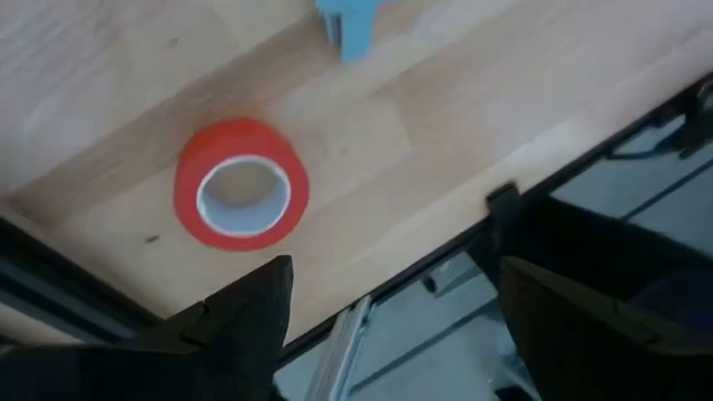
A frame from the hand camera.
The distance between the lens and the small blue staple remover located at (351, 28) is 15 centimeters.
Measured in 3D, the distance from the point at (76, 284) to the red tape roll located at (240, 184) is 9 centimeters.
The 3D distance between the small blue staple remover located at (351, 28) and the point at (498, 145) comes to 14 centimeters.
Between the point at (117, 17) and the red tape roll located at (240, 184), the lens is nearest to the point at (117, 17).
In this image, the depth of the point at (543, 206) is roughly 29 centimeters.
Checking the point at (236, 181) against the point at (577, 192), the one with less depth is the point at (236, 181).
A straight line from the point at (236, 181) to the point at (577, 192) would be 27 centimeters long.
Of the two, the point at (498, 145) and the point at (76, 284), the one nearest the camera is the point at (76, 284).
